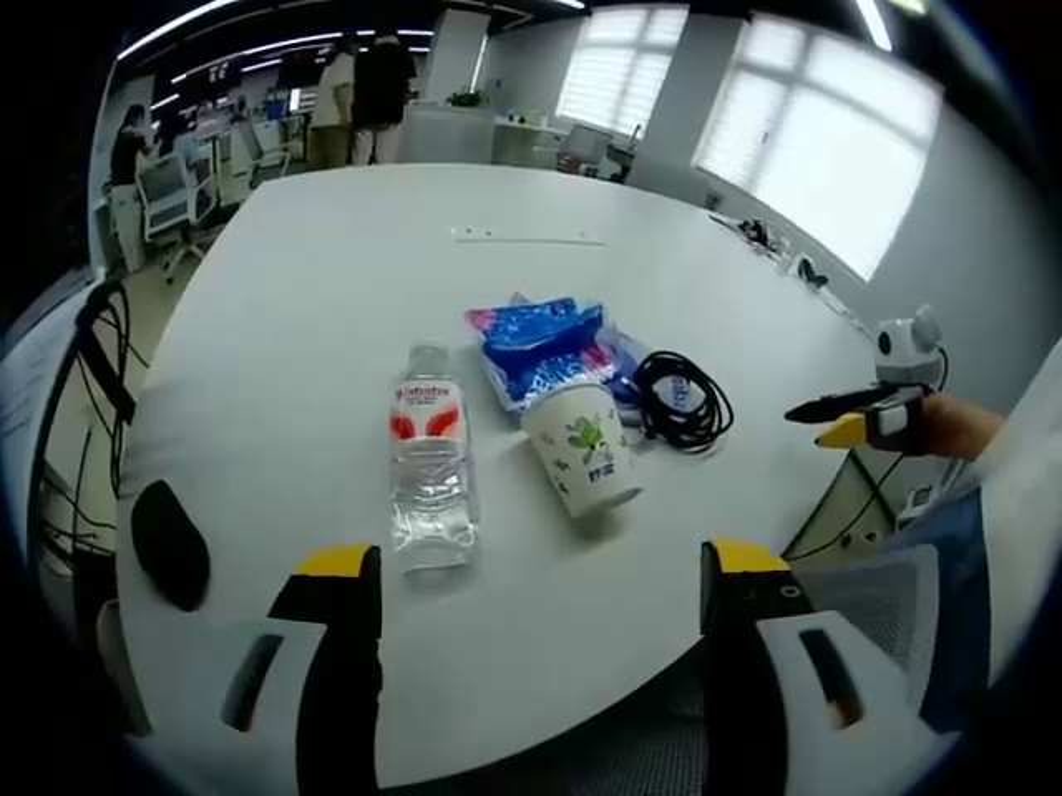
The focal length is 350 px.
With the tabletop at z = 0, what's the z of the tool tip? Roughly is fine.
106 millimeters.
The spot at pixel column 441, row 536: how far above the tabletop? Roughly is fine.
26 millimeters.
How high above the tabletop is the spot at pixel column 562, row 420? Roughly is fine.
54 millimeters.
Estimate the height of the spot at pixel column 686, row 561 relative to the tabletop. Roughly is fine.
0 millimeters.
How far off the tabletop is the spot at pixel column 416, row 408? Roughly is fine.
56 millimeters.
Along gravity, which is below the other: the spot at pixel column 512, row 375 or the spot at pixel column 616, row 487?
The spot at pixel column 512, row 375.
